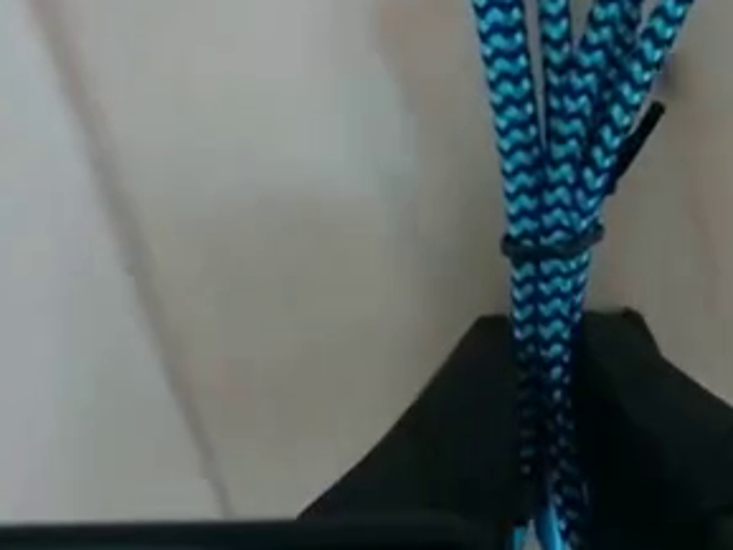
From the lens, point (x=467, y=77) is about 9.1cm away.
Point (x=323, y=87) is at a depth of 9.5cm.
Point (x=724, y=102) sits 8.6cm from the camera.
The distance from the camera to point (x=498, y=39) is 8.1cm.
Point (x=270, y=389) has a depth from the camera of 10.4cm.
